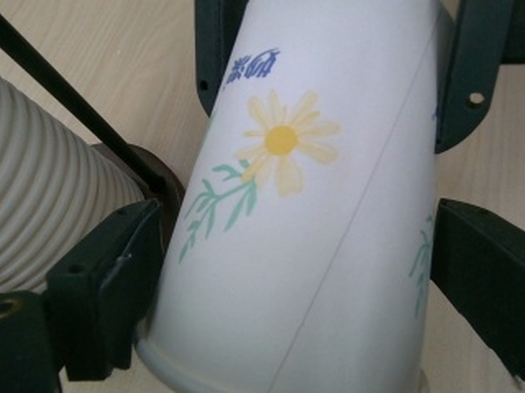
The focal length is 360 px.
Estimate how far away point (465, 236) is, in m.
0.072
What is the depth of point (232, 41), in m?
0.097
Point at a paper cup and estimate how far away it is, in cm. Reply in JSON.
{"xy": [287, 315], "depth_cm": 5.8}
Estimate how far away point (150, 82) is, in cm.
22.3
